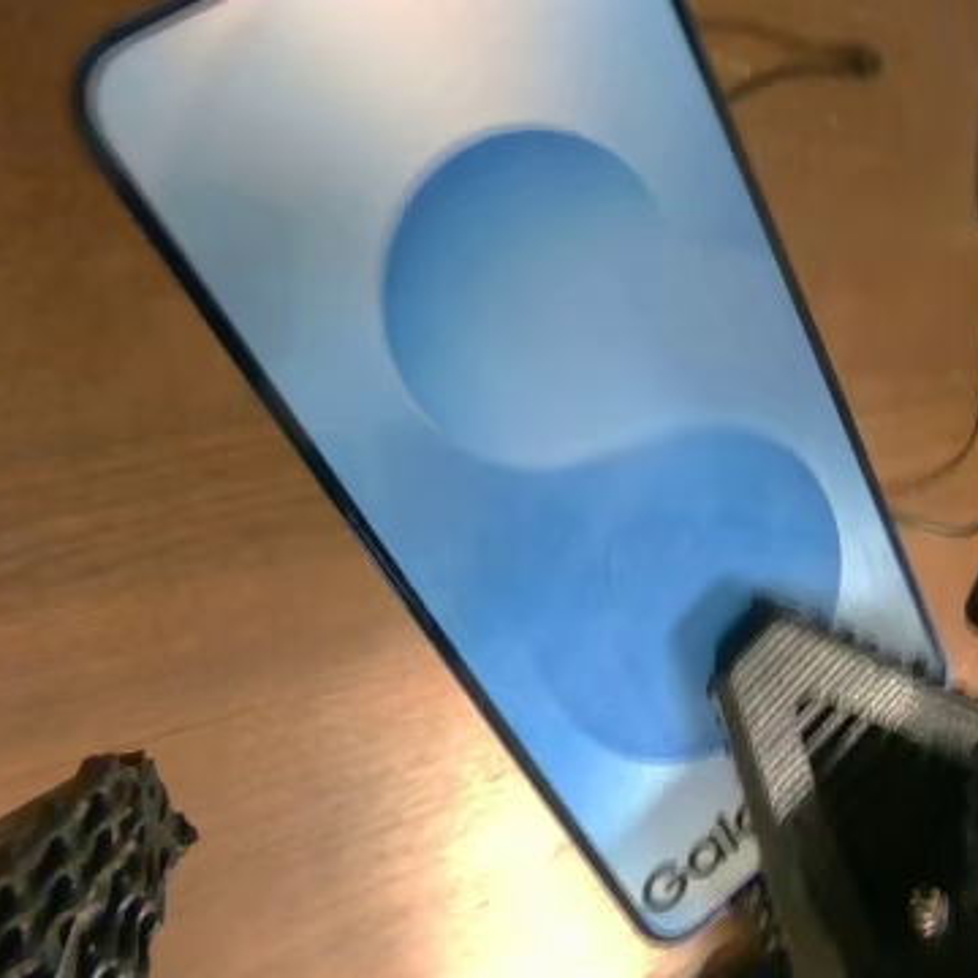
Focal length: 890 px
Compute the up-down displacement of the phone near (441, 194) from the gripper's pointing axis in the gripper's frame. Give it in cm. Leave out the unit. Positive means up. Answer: 5.7
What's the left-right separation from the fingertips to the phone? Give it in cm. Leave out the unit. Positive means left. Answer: 1.6
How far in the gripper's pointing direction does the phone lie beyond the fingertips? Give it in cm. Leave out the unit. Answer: 4.1
